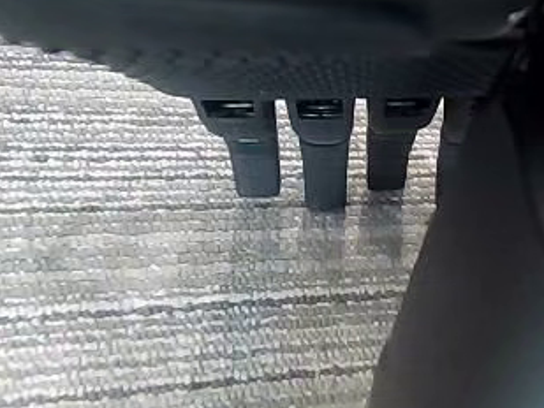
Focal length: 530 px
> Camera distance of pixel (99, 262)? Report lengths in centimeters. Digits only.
18.4
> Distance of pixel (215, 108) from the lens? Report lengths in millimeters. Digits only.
122
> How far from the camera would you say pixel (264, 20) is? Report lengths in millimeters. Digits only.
64
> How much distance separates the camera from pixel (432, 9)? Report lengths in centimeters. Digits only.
5.8
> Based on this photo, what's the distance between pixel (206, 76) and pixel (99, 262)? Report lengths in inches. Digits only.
4.4
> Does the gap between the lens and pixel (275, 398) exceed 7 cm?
Yep
